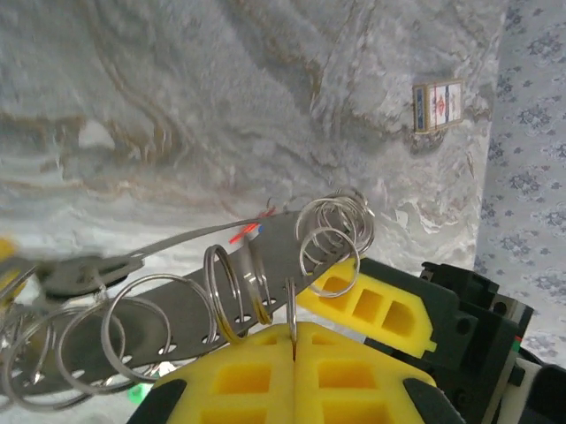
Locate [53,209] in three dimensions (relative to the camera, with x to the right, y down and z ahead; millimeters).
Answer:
(-150, -2, 220)

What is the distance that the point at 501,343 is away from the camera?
0.122m

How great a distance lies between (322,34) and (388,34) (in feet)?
0.333

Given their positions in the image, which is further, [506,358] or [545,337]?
[545,337]

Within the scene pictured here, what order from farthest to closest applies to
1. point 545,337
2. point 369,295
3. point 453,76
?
point 545,337, point 453,76, point 369,295

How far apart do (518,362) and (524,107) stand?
610 mm

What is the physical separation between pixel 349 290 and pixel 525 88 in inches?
25.99

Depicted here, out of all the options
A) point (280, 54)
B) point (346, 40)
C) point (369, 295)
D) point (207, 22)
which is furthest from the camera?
point (346, 40)

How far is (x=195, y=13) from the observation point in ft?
0.832

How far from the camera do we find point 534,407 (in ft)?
0.438

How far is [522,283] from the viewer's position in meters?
0.629

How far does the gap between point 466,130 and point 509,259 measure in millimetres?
283

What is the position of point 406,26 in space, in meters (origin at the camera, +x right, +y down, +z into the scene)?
(0.138, -0.216, 0.398)

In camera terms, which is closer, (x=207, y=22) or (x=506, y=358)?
(x=506, y=358)

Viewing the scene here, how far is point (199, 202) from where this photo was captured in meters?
0.280

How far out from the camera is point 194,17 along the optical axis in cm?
25.3

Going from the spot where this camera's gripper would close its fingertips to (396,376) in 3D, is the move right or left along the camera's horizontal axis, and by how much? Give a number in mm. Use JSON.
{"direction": "right", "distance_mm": 19}

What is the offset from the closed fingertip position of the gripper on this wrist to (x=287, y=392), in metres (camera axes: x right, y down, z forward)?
(-0.001, -0.004, -0.033)

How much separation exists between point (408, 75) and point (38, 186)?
0.391 meters

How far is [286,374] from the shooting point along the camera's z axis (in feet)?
0.213

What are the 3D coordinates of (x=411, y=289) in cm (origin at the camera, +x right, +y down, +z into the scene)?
(4.3, 2.7, 12.0)

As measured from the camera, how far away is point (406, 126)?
1.409 ft

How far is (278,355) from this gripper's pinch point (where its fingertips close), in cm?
2.2

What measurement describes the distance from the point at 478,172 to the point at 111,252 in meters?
0.551

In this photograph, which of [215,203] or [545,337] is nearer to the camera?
[215,203]

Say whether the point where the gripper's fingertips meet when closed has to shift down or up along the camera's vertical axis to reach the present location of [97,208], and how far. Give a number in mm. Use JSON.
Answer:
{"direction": "up", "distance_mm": 38}

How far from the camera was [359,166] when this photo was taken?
1.274ft
